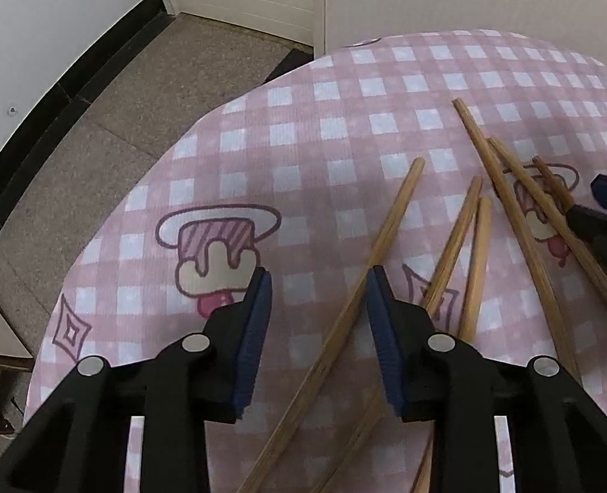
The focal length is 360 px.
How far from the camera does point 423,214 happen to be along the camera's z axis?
0.14m

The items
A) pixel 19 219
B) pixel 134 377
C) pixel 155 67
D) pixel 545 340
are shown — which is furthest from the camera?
pixel 155 67

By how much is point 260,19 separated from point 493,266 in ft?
4.23

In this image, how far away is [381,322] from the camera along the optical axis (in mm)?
98

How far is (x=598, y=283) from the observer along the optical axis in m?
0.12

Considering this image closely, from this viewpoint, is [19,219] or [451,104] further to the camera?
[19,219]

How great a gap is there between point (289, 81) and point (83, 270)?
0.459 feet

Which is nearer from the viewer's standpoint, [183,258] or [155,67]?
[183,258]

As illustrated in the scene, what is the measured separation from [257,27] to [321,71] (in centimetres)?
121.6

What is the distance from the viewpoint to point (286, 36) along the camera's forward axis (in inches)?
44.05

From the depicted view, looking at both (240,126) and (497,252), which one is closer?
(497,252)

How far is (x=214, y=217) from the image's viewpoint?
148mm

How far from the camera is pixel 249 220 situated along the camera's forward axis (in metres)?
0.15

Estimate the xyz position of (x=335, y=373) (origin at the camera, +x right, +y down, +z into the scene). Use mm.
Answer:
(11, 48, 126)

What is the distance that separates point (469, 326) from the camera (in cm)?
12.6

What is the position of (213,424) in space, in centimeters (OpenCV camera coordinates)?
(-3.4, 6.9, 12.2)

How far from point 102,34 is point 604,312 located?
5.153 ft

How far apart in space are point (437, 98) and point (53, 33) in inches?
54.01

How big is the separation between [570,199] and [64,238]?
1175 millimetres

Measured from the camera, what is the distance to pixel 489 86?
16.3cm

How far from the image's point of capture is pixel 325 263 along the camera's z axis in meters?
0.14

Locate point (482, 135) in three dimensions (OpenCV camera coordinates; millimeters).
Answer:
(87, -51, 152)

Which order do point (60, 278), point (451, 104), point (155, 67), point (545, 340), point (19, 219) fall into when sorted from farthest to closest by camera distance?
point (155, 67) → point (19, 219) → point (60, 278) → point (451, 104) → point (545, 340)
